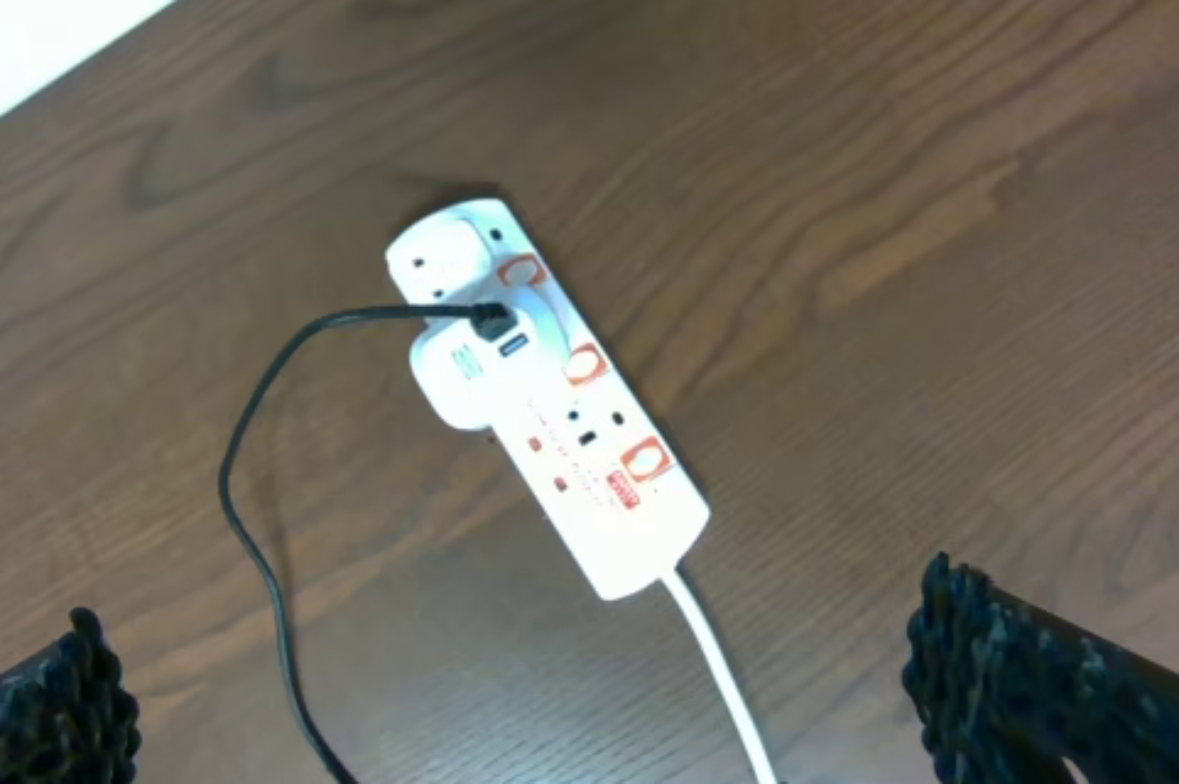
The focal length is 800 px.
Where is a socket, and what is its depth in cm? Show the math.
Location: (523, 378)
Opposite edges: (414, 224), (656, 580)
Apparent size = √((656 - 414)² + (580 - 224)²) = 430 px
Actual size ≈ 20.8 cm
Depth = focal length × actual size / apparent size = 800 × 20.8 / 430 = 38.7 cm
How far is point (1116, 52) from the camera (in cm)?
39.2
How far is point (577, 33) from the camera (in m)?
0.431
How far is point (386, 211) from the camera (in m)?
0.432
